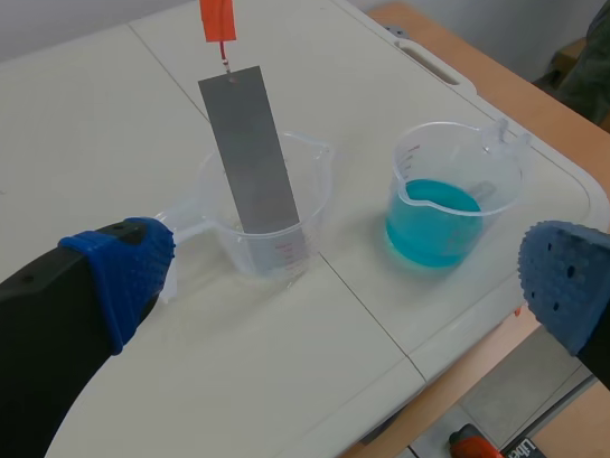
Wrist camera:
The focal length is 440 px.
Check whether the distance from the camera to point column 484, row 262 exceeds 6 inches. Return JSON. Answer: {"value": true}
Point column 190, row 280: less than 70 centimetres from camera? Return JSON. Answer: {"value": true}
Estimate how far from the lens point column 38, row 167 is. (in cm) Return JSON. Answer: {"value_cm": 41.5}
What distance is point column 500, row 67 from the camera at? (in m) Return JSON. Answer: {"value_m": 0.898}
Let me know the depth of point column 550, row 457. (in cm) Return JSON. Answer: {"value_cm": 47.2}
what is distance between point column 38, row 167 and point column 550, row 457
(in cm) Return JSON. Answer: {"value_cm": 60.5}
